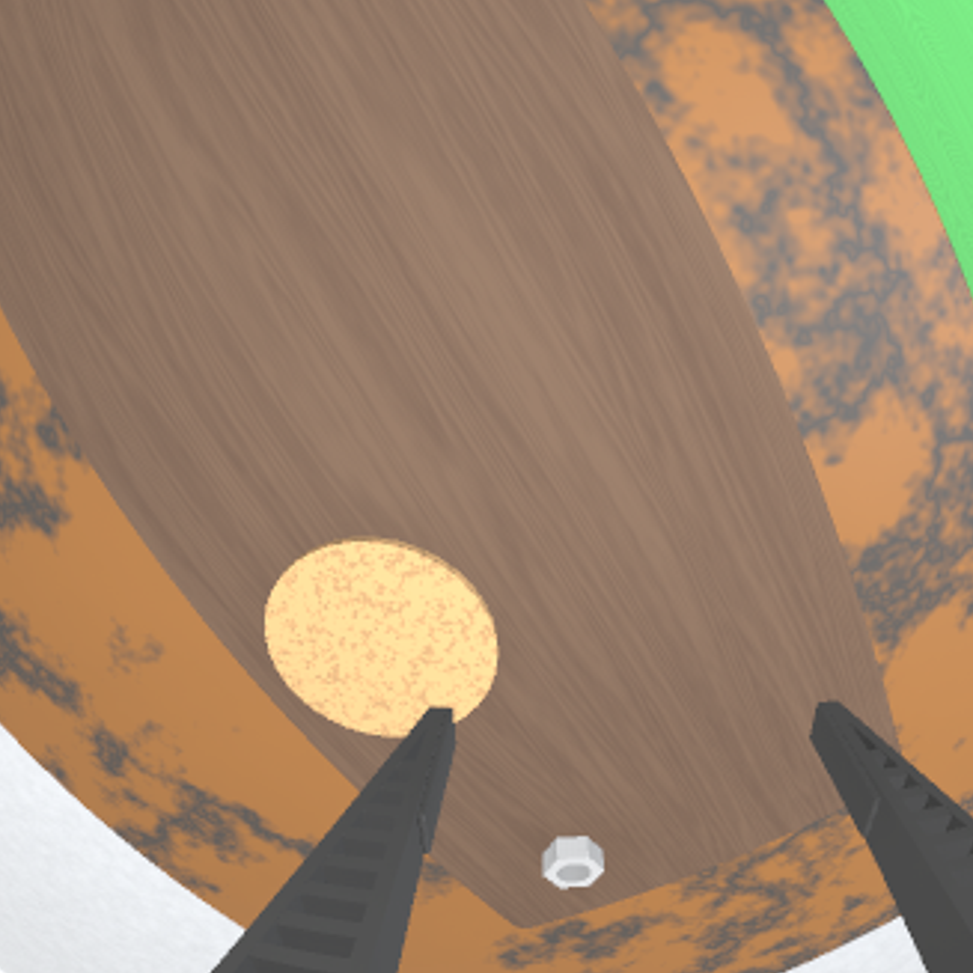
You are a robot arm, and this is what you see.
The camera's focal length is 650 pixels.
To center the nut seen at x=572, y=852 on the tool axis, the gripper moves 0 inches left and 6 inches down.
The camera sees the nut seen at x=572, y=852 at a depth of 11 inches.
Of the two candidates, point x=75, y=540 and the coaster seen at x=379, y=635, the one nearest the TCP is the coaster seen at x=379, y=635.
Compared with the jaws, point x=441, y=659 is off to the left.
